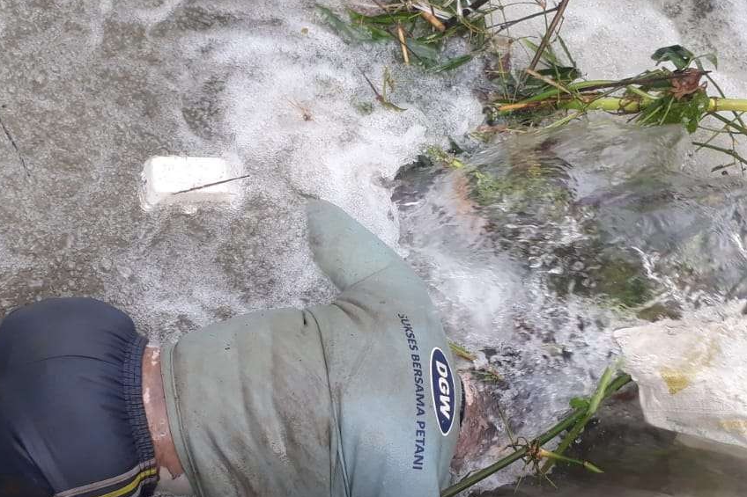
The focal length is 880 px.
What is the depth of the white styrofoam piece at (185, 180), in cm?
306.2
